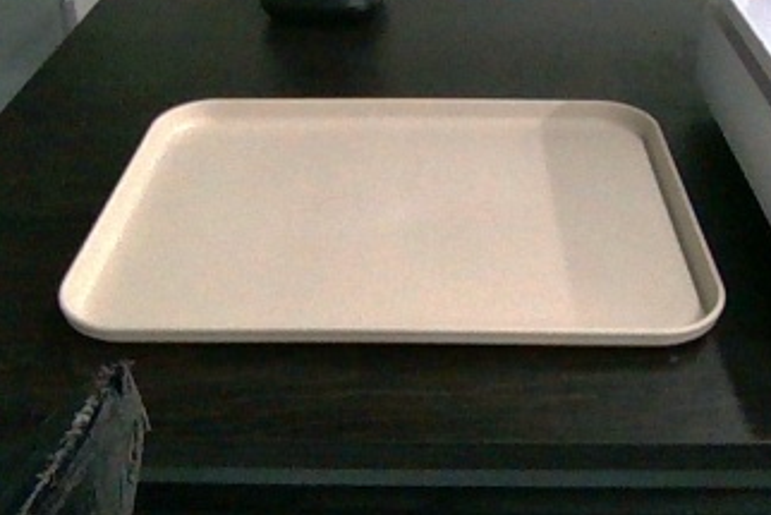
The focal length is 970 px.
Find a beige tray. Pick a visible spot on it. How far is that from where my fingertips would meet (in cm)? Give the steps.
Where the fingertips would meet: pixel (527, 395), depth ≈ 10.0 cm
Beige tray: pixel (283, 221), depth ≈ 51.7 cm
Ahead = object depth - fingertip depth = 51.7 - 10.0 = 41.7 cm
Right of the fingertips ≈ -9.4 cm
Down from the fingertips ≈ 0.1 cm
Total distance = √(ahead² + right² + down²) = √(41.7² + (-9.4)² + 0.1²) = 42.7 cm
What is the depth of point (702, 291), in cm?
45.4
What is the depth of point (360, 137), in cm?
59.6
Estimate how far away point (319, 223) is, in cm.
51.5
